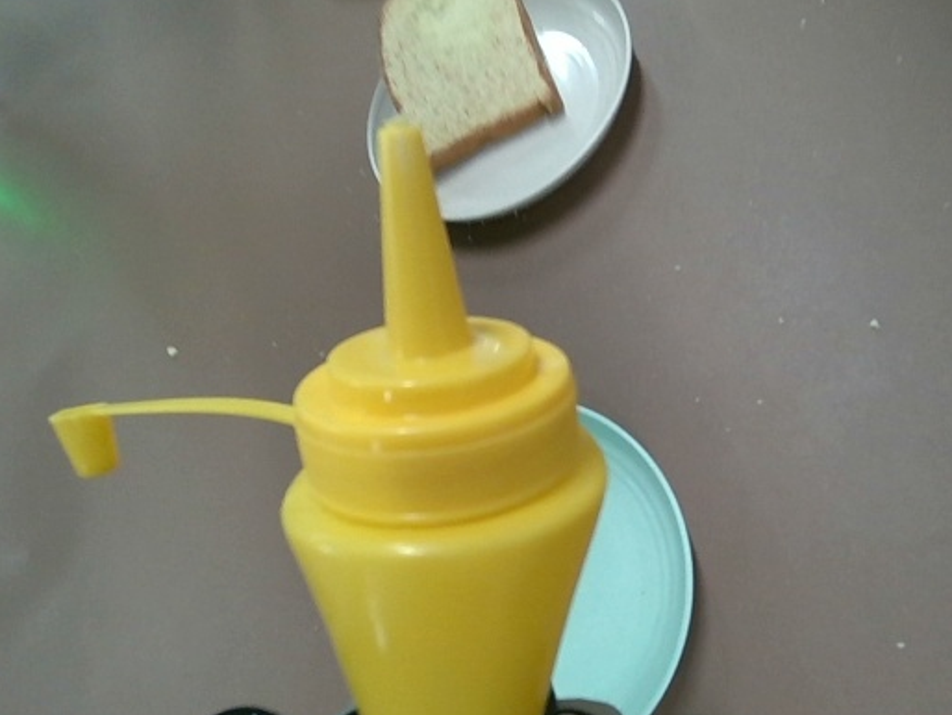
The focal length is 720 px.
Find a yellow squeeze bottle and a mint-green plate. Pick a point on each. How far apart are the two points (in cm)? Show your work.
Yellow squeeze bottle: at (439, 510), depth ≈ 8.2 cm
Mint-green plate: at (632, 602), depth ≈ 36.3 cm
Difference across the image ≈ 10.1 cm
Depth difference = 36.3 - 8.2 = 28.1 cm
Distance = sqrt(difference across the image^2 + depth difference^2) = sqrt(10.1^2 + 28.1^2) = 29.9 cm
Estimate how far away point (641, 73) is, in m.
0.466
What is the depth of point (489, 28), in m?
0.485
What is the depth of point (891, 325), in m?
0.358
